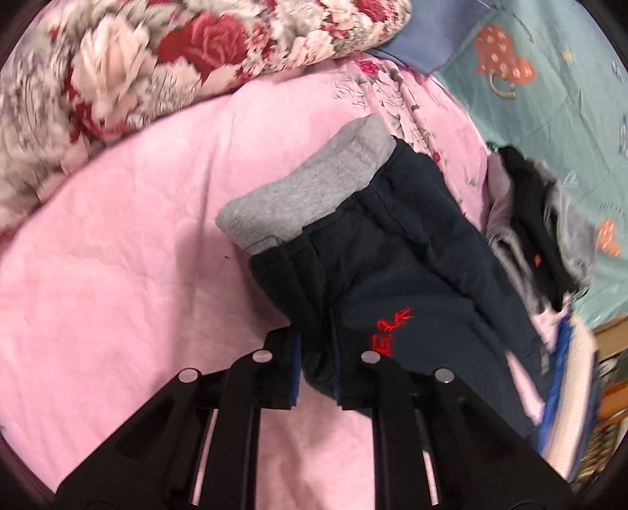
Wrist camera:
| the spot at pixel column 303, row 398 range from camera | 125 millimeters |
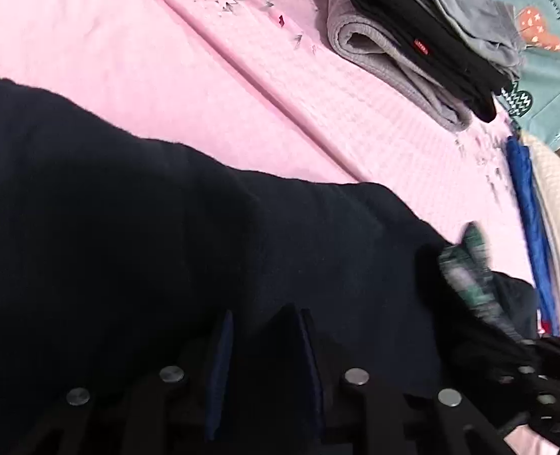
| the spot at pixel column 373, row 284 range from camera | 153 millimeters |
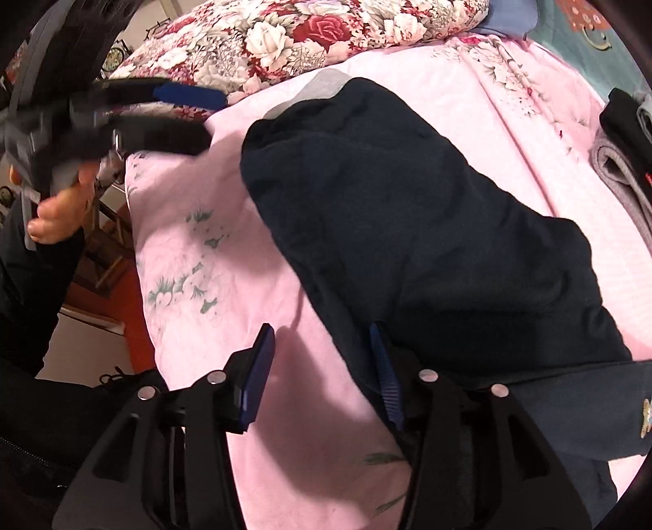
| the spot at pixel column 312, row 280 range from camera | 140 millimeters |
